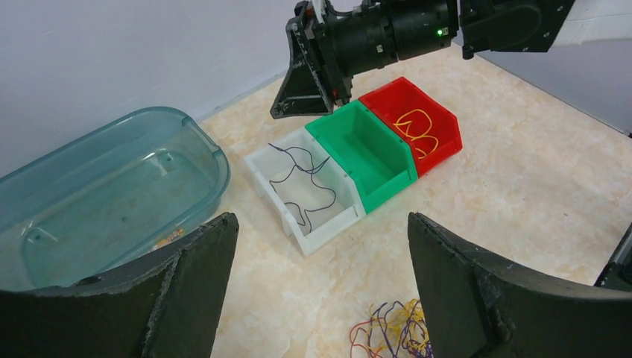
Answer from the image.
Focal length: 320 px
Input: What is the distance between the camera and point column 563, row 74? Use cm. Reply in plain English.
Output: From where the picture was taken, point column 563, row 74 is about 76.1 cm away.
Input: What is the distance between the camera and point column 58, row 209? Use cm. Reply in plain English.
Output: From where the picture was taken, point column 58, row 209 is about 54.9 cm away.
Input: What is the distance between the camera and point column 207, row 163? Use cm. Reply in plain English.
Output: From where the picture was taken, point column 207, row 163 is about 57.0 cm away.
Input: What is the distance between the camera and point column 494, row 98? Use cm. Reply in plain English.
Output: From where the picture was taken, point column 494, row 98 is about 73.1 cm away.
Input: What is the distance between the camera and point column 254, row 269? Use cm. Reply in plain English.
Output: From where the picture was taken, point column 254, row 269 is about 50.1 cm away.
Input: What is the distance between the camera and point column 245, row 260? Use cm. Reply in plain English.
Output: From where the picture was taken, point column 245, row 260 is about 50.9 cm away.
